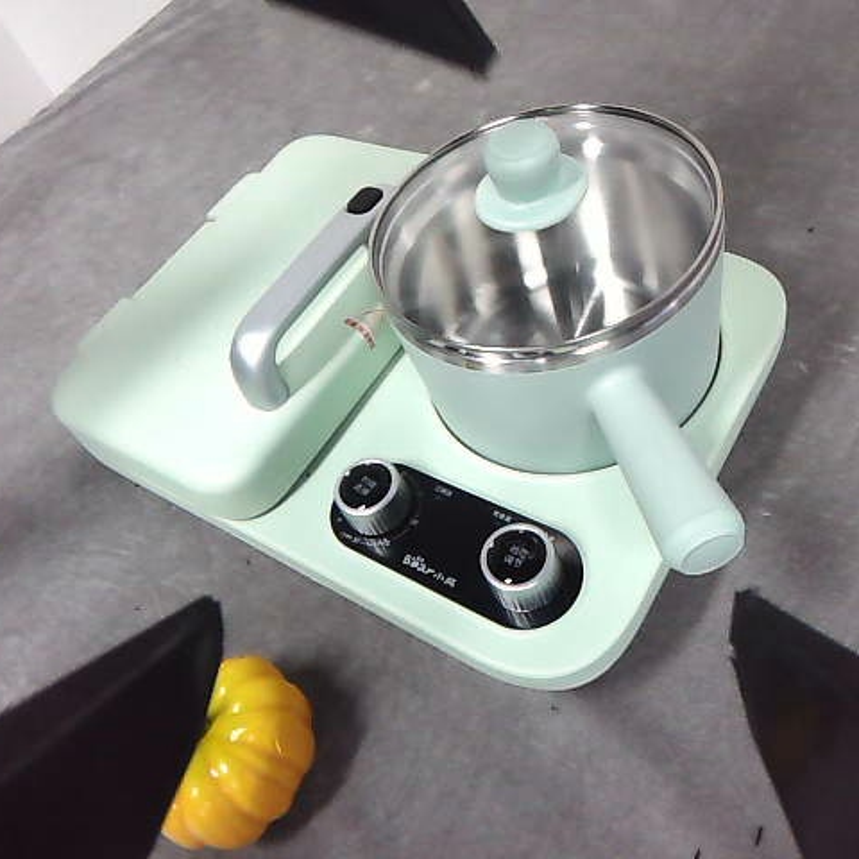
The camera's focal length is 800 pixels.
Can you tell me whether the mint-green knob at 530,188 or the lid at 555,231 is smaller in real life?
The mint-green knob.
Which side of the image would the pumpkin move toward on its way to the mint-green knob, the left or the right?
Right.
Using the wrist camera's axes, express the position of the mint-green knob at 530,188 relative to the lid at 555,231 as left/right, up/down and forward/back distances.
Left by 0.5 inches, up by 0.5 inches and back by 0.7 inches.
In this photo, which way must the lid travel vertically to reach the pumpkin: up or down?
Down.
